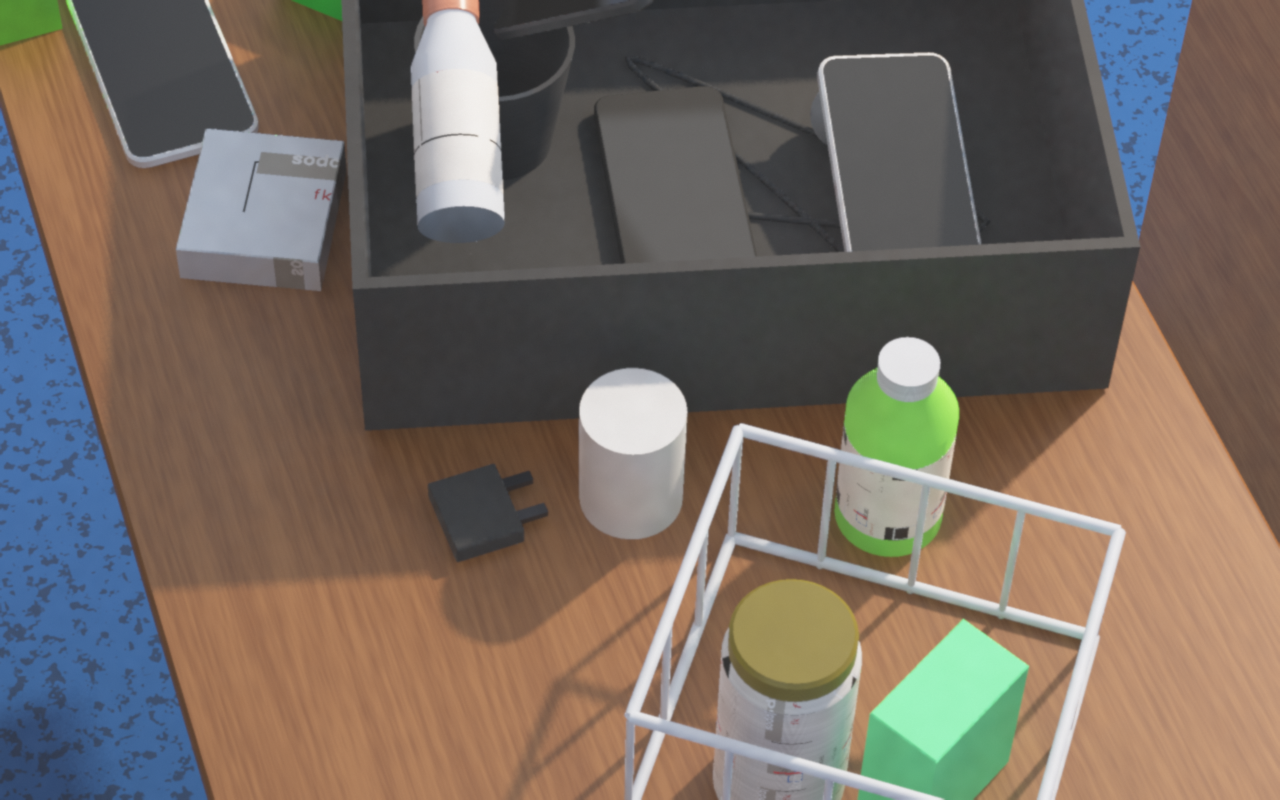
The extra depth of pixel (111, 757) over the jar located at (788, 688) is 3.2 ft.
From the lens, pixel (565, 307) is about 5.4 ft away.
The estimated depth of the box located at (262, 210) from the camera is 5.8 ft.
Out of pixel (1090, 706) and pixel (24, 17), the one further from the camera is pixel (24, 17).
